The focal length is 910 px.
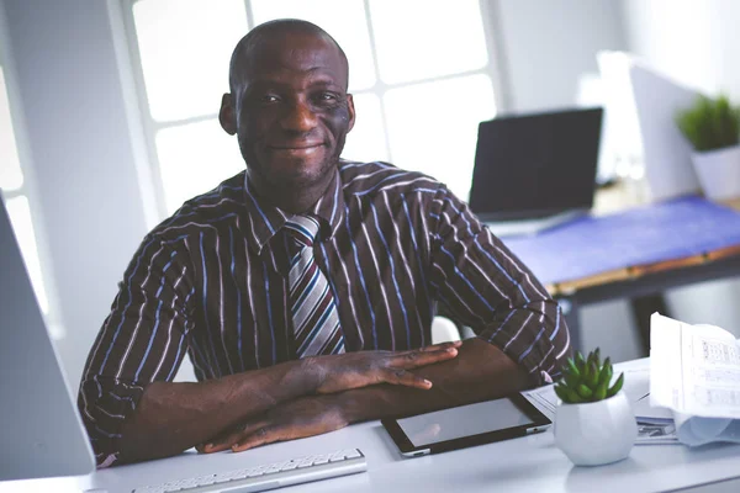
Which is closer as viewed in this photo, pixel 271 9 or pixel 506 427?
pixel 506 427

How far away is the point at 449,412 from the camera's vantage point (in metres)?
1.32

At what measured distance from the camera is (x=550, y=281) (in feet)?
7.79

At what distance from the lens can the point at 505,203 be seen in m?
3.19

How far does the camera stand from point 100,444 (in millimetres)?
1357

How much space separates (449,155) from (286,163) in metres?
2.54

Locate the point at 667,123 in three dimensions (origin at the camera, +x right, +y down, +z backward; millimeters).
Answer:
(1061, -437, -3252)

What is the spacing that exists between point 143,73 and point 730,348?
10.8 feet

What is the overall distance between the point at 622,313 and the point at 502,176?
1.10 metres

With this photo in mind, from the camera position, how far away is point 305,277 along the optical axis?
5.33 feet

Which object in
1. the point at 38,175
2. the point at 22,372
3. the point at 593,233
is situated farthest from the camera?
the point at 38,175

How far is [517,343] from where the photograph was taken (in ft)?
4.81

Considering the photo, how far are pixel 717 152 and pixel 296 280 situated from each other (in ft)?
6.39

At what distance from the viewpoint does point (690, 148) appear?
3.24 m

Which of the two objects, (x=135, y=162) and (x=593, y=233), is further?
(x=135, y=162)

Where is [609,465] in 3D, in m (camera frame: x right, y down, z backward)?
(0.27, 0.24, -1.02)

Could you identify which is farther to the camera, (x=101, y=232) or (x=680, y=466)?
(x=101, y=232)

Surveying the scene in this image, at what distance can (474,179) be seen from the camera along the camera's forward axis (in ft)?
10.7

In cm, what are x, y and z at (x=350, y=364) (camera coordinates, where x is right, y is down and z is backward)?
(-3, 18, -143)

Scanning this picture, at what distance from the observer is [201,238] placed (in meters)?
1.67

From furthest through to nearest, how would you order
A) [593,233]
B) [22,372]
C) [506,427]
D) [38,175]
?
[38,175] > [593,233] > [506,427] > [22,372]

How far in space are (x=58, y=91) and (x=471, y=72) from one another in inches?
70.1

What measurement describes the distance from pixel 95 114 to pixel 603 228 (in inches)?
86.9
